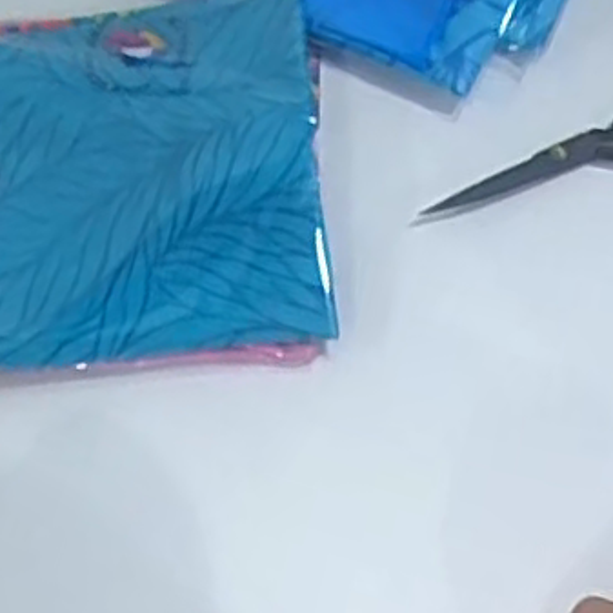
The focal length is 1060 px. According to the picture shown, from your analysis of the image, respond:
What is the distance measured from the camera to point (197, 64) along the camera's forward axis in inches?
28.95

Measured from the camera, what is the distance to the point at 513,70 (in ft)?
2.362

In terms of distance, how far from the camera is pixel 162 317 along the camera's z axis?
65.8 cm

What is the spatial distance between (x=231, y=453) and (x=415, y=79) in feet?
0.939

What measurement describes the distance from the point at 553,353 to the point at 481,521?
10.8 cm

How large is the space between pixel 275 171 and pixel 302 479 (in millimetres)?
190

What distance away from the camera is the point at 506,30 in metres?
0.715

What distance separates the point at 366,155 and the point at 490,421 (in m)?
0.205

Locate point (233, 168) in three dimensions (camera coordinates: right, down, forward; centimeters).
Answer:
(-4.6, -8.9, 68.1)

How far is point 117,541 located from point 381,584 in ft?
0.498

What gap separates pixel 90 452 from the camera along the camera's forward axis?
64.3 centimetres

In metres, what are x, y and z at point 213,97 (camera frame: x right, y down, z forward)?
(-0.062, -0.141, 0.712)

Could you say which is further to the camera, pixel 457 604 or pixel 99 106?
pixel 99 106

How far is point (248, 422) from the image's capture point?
642 mm

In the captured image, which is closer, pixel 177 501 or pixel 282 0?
pixel 177 501

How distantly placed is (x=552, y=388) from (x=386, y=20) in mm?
286

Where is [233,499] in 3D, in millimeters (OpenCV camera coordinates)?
(-41, 110, 629)

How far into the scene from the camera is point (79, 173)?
71.6 centimetres

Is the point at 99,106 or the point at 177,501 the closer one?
the point at 177,501

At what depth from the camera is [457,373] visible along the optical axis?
2.089 feet

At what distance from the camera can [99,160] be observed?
71.7 cm
